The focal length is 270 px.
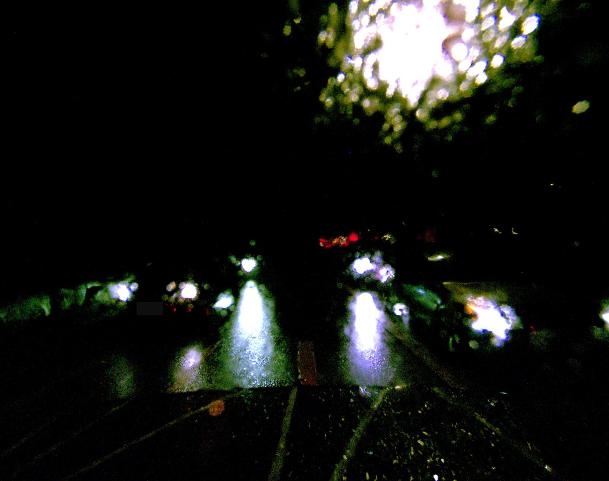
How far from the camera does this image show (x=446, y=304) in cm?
398

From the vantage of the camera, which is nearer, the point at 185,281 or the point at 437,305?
the point at 437,305

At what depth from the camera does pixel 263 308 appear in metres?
7.59

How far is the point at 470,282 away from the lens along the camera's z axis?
5.19 meters

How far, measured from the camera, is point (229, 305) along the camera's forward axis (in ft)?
27.1

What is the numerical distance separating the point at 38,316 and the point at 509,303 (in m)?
8.82

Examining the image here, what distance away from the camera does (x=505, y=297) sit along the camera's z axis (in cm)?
387

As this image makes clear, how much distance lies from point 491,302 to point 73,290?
8990mm

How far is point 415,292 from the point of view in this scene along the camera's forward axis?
4924 mm

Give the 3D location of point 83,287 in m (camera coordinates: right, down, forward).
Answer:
(-6.02, 1.27, 7.09)

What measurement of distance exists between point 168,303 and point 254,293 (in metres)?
5.09

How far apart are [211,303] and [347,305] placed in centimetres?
377

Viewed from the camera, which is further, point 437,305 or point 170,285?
point 170,285

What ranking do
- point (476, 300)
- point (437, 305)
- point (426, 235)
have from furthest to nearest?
1. point (426, 235)
2. point (437, 305)
3. point (476, 300)

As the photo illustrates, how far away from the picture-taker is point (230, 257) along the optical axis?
8.42 m

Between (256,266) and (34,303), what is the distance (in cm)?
954

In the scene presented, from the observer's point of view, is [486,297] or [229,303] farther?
[229,303]

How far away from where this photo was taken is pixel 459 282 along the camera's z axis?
5385mm

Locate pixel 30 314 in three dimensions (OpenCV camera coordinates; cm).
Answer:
(-586, 158, 550)

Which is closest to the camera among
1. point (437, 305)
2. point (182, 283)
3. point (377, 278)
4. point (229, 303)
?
point (437, 305)

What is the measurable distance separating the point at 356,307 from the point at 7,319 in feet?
25.3

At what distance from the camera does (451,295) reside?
4169mm

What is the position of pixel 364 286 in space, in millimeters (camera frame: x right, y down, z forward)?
(2460, 1886, 11204)
